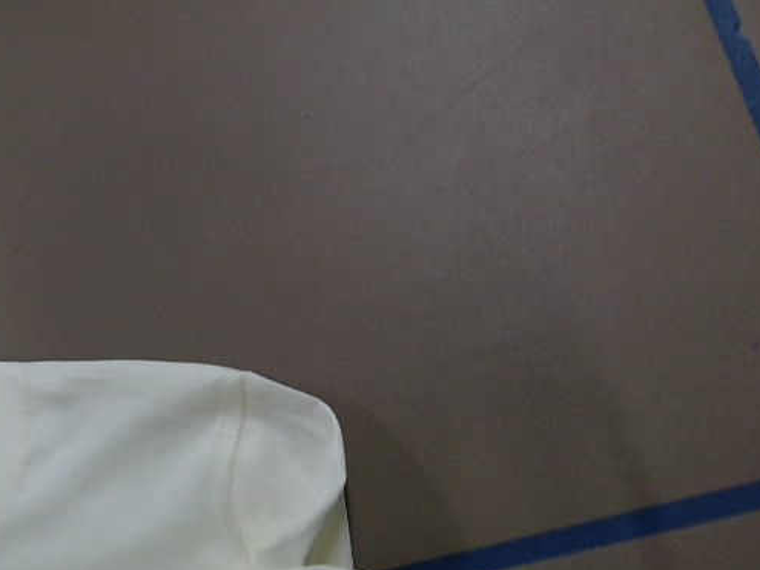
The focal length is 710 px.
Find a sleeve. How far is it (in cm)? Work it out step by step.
Pixel: (289, 461)
Edges: (287, 388), (291, 568)
Size in the image = sqrt((291 - 287)**2 + (568 - 388)**2) = 180 px
Real size ~ 7.3 cm
Distance from the camera = focal length * real size / size in the image = 710 * 7.3 / 180 = 28.8 cm
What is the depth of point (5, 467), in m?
0.322
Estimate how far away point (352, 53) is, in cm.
32.4
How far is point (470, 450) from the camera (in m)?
0.283
